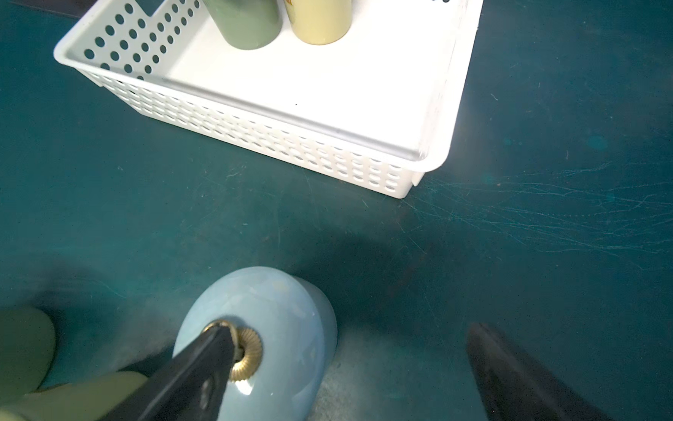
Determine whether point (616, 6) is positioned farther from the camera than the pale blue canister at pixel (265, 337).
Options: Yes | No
Yes
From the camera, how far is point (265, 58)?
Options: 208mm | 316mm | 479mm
316mm
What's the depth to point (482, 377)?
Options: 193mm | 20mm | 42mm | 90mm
90mm
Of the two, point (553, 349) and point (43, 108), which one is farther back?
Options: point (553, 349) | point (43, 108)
point (43, 108)
